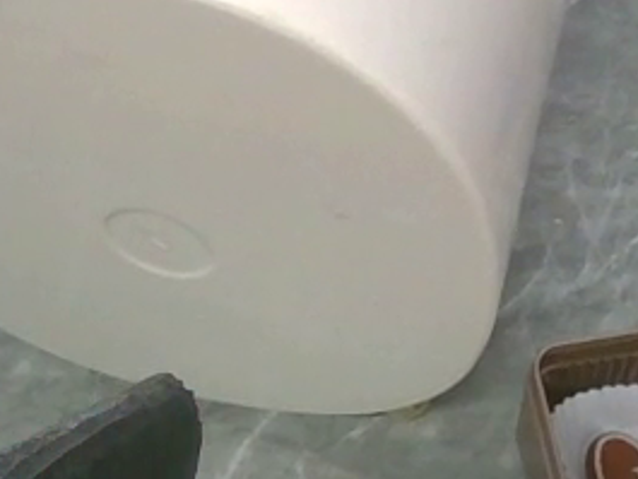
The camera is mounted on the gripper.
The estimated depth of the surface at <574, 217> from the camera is 51.7 cm.
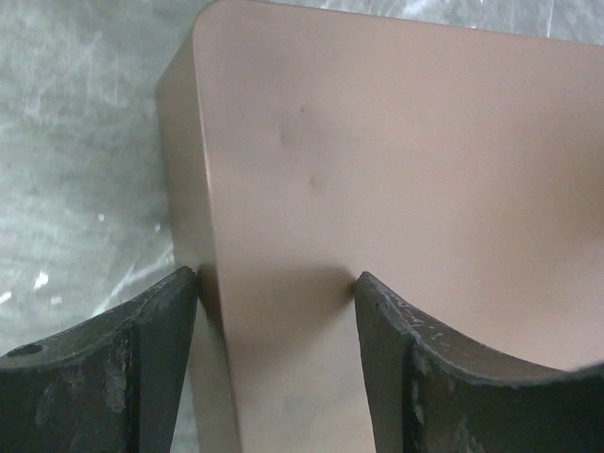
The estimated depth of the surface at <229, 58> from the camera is 12.4 cm.
